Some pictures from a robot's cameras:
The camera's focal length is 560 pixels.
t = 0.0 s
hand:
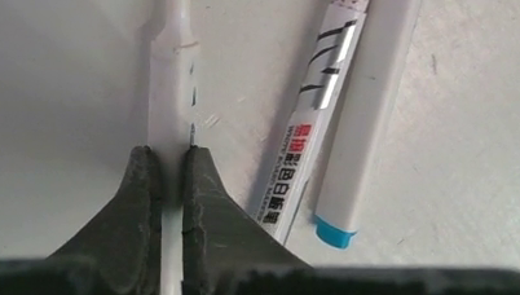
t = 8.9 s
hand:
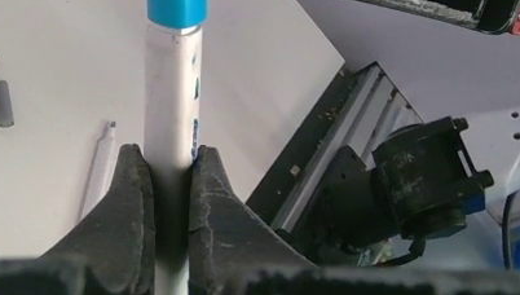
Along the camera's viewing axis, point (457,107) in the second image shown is 0.791 m out.
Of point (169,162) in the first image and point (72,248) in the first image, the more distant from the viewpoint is point (169,162) in the first image.
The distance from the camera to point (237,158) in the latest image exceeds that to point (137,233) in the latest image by 0.424 m.
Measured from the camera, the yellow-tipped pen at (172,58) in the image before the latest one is 0.138 m away.
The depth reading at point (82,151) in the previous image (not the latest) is 0.147 m.
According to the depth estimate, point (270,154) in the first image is 0.160 m from the camera.
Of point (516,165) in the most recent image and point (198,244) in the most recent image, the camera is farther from point (516,165) in the most recent image.
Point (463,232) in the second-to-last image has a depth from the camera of 0.186 m.
